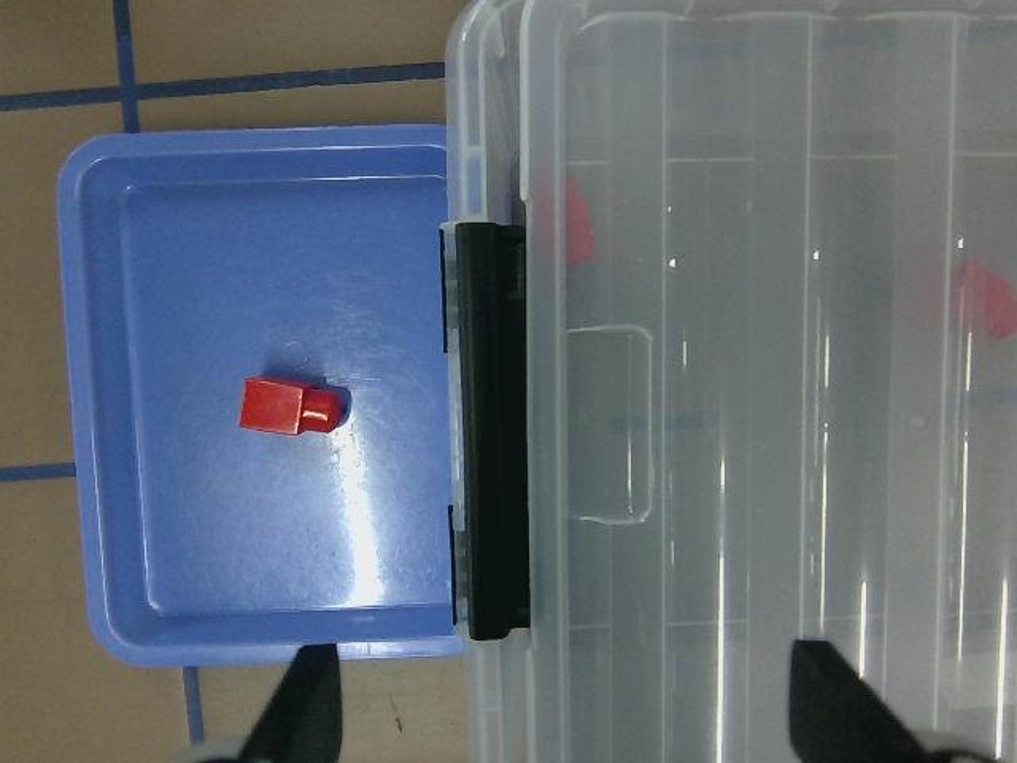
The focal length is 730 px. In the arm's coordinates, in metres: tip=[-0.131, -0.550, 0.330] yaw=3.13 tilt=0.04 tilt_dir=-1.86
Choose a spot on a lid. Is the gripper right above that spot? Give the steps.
Lid: pixel (231, 258)
Where the gripper would land: (526, 439)
Offset right in the image ≈ -0.190 m
Offset up in the image ≈ 0.120 m
Image right, in the arm's axes = (cos(yaw), sin(yaw)) = (cos(3.13), sin(3.13)) = (-1.000, 0.012)
Image up, in the arm's axes = (-sin(yaw), cos(yaw)) = (-0.012, -1.000)
Move = offset right * image right + offset up * image up = -0.190 * (-1.000, 0.012) + 0.120 * (-0.012, -1.000) = (0.189, -0.122) m
Goal = tip + move = (-0.131, -0.550) + (0.189, -0.122) = (0.058, -0.672) m
Distance to move = sqrt(0.189^2 + (-0.122)^2) = 0.225 m
Lined up (within 0.02 m)? 0.225 >= 0.02, so no
